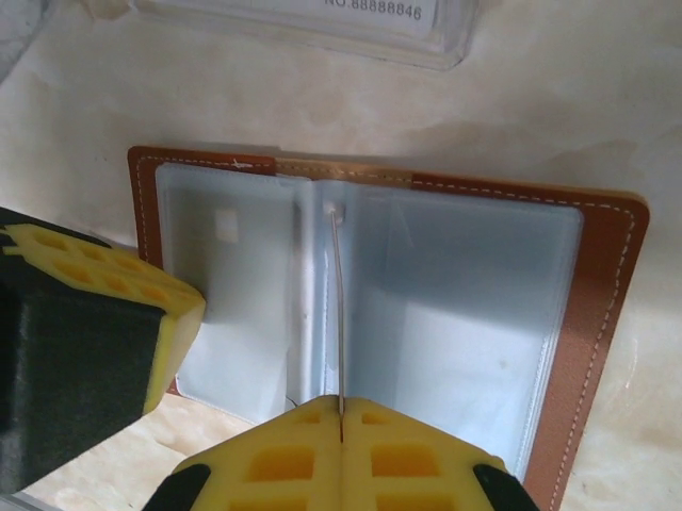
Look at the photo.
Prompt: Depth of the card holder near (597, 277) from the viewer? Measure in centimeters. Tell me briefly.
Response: The card holder near (597, 277) sits 11.1 centimeters from the camera.

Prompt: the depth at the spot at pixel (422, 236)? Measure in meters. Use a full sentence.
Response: Relative to the camera, the spot at pixel (422, 236) sits at a depth of 0.122 meters.

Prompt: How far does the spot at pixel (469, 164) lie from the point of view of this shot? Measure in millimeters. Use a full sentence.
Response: The distance from the camera to the spot at pixel (469, 164) is 117 millimeters.

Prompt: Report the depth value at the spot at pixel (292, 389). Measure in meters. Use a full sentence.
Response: Relative to the camera, the spot at pixel (292, 389) sits at a depth of 0.148 meters.

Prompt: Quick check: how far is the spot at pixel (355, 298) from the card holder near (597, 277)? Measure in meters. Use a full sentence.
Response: The direct distance between the spot at pixel (355, 298) and the card holder near (597, 277) works out to 0.066 meters.

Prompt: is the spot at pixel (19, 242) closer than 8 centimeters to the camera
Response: No.

